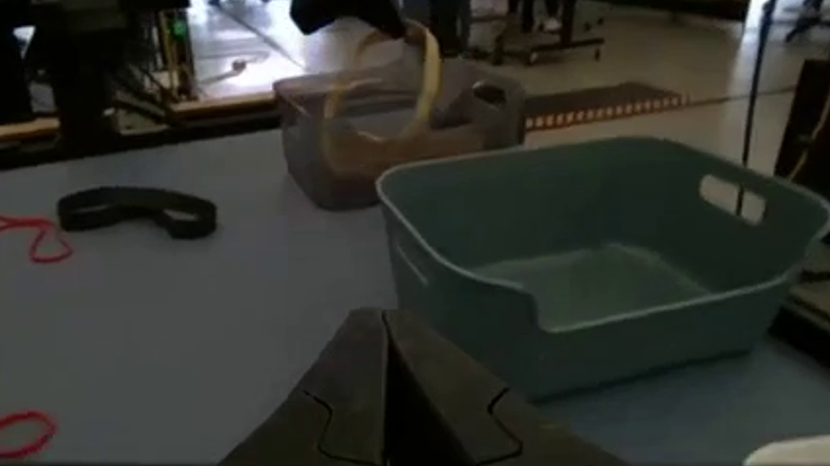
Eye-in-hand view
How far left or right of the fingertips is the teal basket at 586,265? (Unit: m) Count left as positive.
-0.157
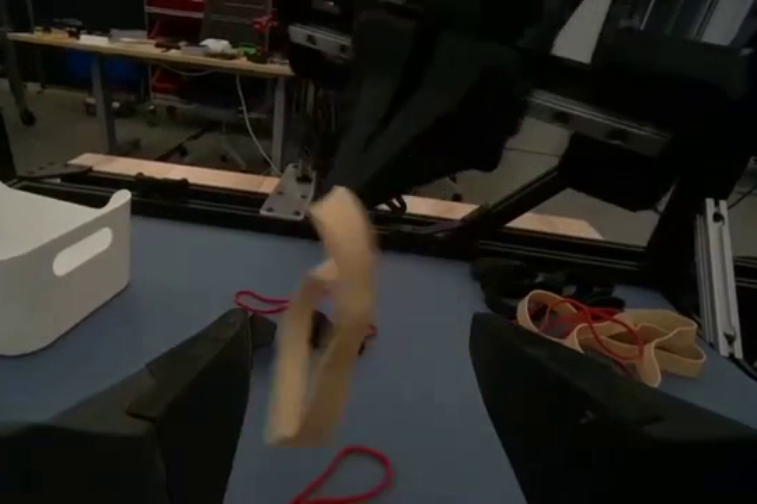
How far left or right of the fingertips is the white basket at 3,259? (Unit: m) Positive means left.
+0.203
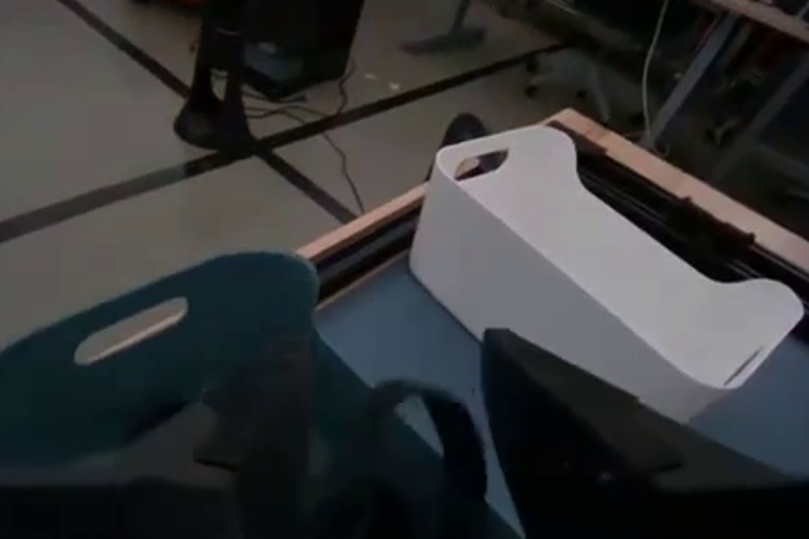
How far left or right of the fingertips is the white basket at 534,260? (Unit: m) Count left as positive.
-0.084
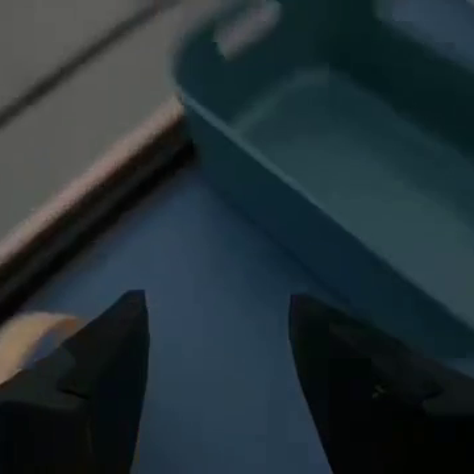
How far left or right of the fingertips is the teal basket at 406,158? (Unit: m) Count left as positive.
-0.122
